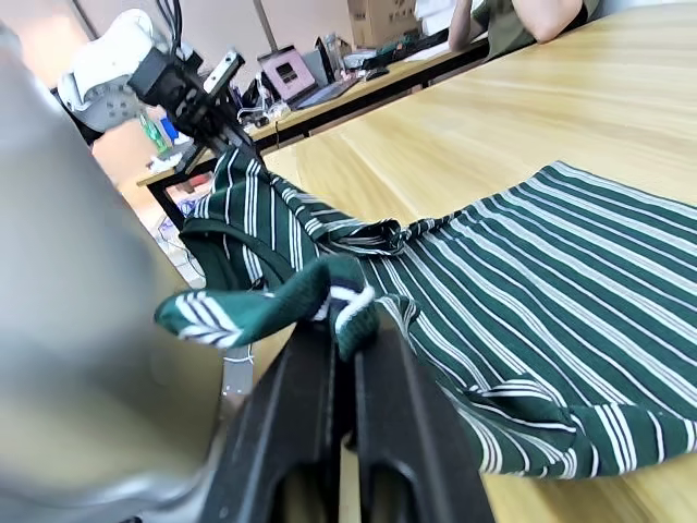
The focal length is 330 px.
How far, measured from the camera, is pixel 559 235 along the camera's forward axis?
0.960 feet

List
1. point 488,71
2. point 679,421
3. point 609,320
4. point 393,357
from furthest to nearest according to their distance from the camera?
1. point 488,71
2. point 609,320
3. point 679,421
4. point 393,357

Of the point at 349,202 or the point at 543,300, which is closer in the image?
the point at 543,300

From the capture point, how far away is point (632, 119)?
1.364ft

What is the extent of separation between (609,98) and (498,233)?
363 millimetres

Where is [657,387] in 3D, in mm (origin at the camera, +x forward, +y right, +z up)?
(181, 171, -59)

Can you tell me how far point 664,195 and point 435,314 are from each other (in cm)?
22.9

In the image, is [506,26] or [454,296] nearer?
[454,296]

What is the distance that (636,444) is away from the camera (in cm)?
16.2

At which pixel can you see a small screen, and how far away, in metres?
(285, 78), 1.389 metres

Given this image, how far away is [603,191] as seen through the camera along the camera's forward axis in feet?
1.05

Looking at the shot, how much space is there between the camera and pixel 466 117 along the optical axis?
62.5 centimetres

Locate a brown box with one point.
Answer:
(375, 16)

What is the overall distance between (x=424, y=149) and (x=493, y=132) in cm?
11.2

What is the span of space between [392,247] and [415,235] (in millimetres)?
31

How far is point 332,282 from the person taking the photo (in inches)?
2.99

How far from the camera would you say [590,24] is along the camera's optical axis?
2.744 feet

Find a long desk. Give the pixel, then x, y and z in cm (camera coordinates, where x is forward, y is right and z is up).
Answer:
(359,87), at (129.3, 4.5, 75.3)

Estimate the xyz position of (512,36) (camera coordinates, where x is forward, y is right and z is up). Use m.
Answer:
(0.949, 0.472, 0.703)

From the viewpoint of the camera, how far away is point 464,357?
0.771 feet
